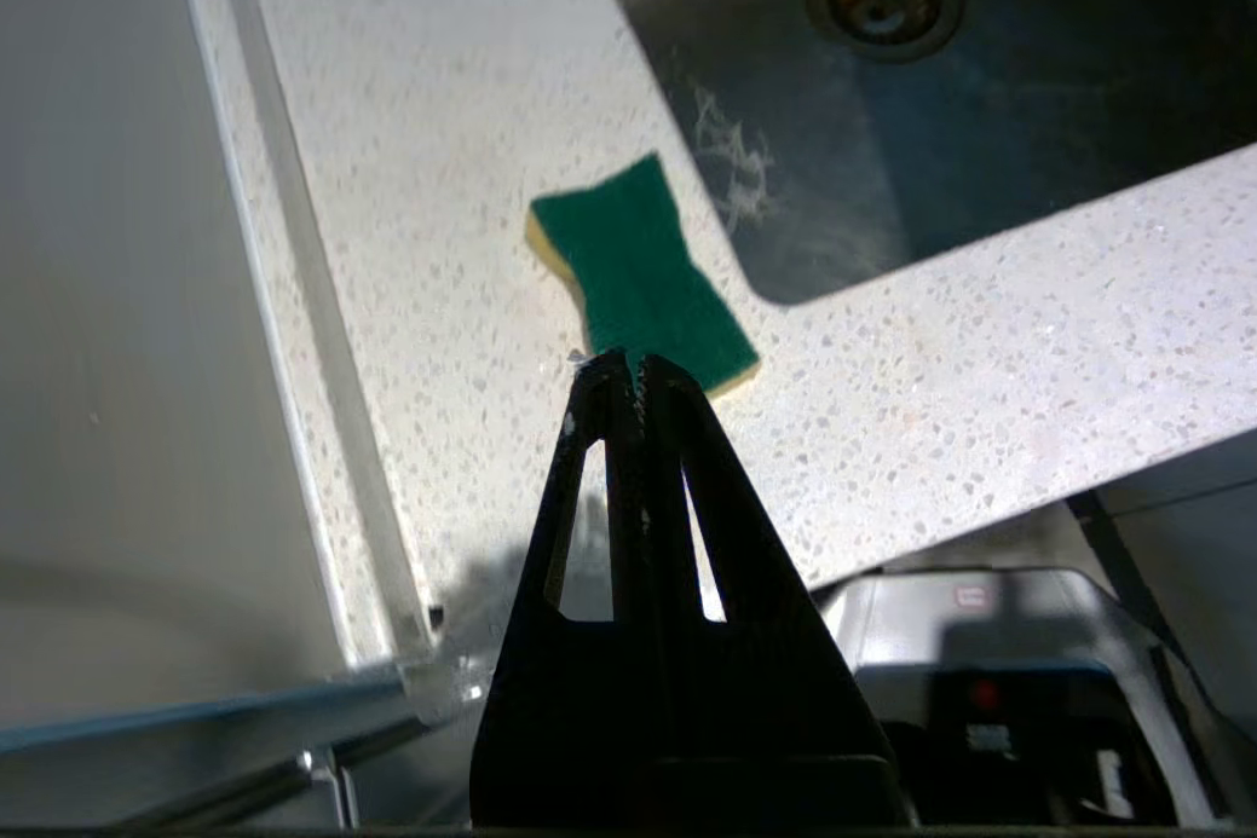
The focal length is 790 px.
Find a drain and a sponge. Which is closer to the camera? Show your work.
Drain: pixel (886, 11), depth ≈ 57.8 cm
Sponge: pixel (606, 237), depth ≈ 28.8 cm
Compare the depths: 28.8 < 57.8
Closer: sponge
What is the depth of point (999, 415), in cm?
27.2
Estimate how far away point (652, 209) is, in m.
0.292
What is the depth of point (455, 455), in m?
0.281
